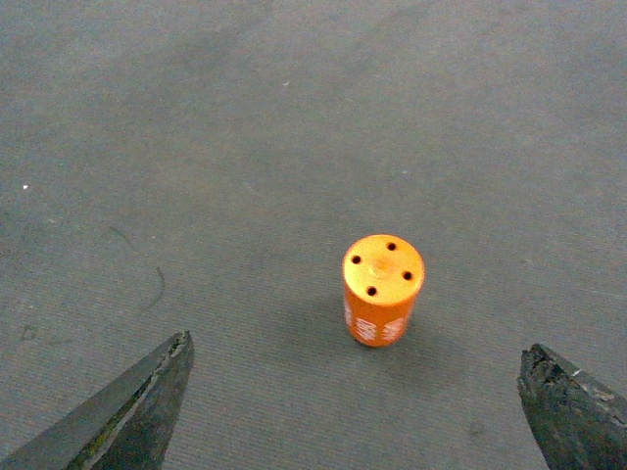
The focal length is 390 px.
Query: What's the distance to the orange cap at pixel 382,288 from the camera position?
A: 210 mm B: 108 mm C: 56 mm
Result: A
Query: Relative to the spot at 605,404, how far back does the spot at 146,254 sit?
A: 541 mm B: 250 mm
Result: B
Query: Is the gap between the camera and the spot at 609,161 smaller than 100 mm?
A: No B: Yes
Result: A
